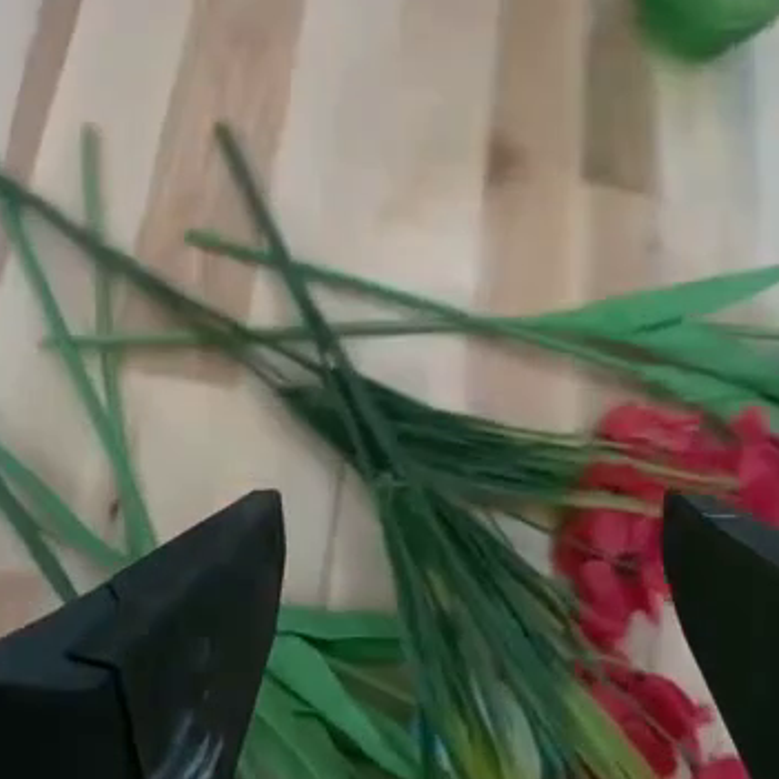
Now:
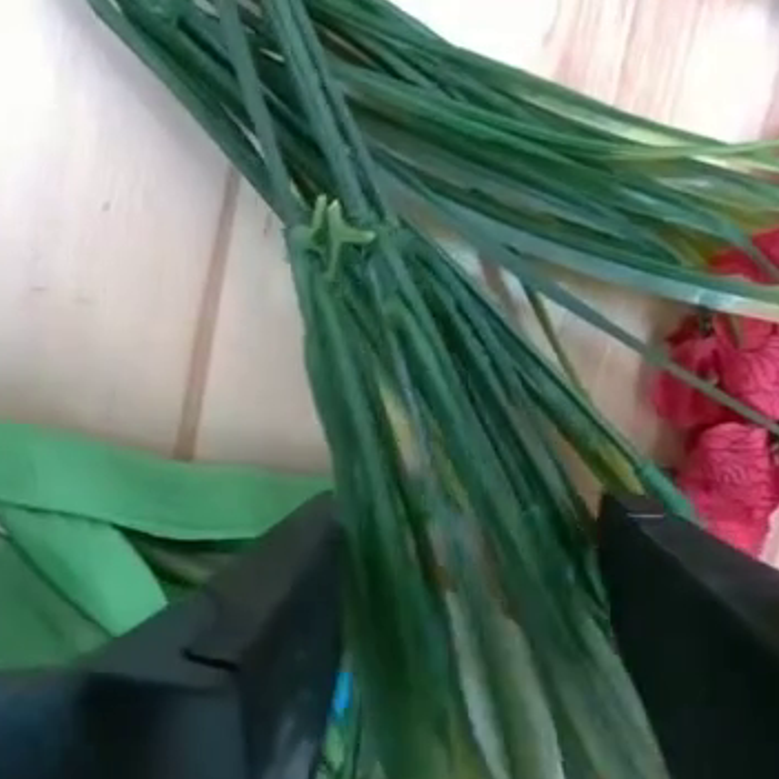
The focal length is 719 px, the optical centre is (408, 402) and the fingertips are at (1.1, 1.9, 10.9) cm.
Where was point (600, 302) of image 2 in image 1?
[517, 513]
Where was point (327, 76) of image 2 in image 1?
[385, 425]
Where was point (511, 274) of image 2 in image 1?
[471, 501]
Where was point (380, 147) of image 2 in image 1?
[408, 450]
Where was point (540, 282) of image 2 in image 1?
[491, 505]
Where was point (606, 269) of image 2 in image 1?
[513, 494]
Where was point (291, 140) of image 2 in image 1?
[370, 451]
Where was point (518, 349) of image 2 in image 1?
[479, 533]
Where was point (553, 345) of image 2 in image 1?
[502, 534]
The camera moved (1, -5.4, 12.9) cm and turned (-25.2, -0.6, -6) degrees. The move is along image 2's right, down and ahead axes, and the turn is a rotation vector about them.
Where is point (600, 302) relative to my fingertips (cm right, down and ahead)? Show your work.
In image 1: (517, 513)
Lens distortion: small
Without the rotation = (517, 513) rotated by (25.2, 0.6, 6) degrees = (532, 202)
Parallax in y = 202 − 302 = -100 px
Pixels from centre = 202 − 402 = -200 px
Depth = (focal length × move down − pixels from centre × move ahead) ÷ parallax = (719 × (-5.4) − (-200) × 12.9) ÷ (-100) = (-3882.6 − (-2580)) ÷ (-100) = -1302.6 ÷ (-100) = 13.0 cm
Right of the camera = (x − centre x) × depth ÷ focal length = (600 − 408) × 13.0 ÷ 719 = 3.5 cm
Down from the camera = (y − centre y) × depth ÷ focal length = (302 − 402) × 13.0 ÷ 719 = -1.8 cm
From the fingertips = (right, down, depth) − fingertips = (3.5, -1.8, 13.0) − (1.1, 1.9, 10.9) = (2.4, -3.7, 2.1) cm
Would the fingertips close on that exact spot? no
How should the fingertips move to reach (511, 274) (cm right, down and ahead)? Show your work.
In image 1: (471, 501)
Lens distortion: small
Without the rotation = (471, 501) rotated by (25.2, 0.6, 6) degrees = (487, 185)
Parallax in y = 185 − 274 = -89 px
Pixels from centre = 185 − 402 = -217 px
Depth = (focal length × move down − pixels from centre × move ahead) ÷ parallax = (719 × (-5.4) − (-217) × 12.9) ÷ (-89) = (-3882.6 − (-2799.3)) ÷ (-89) = -1083.3 ÷ (-89) = 12.2 cm
Right of the camera = (x − centre x) × depth ÷ focal length = (511 − 408) × 12.2 ÷ 719 = 1.7 cm
Down from the camera = (y − centre y) × depth ÷ focal length = (274 − 402) × 12.2 ÷ 719 = -2.2 cm
From the fingertips = (right, down, depth) − fingertips = (1.7, -2.2, 12.2) − (1.1, 1.9, 10.9) = (0.6, -4.1, 1.3) cm
Would the fingertips close on that exact spot? no
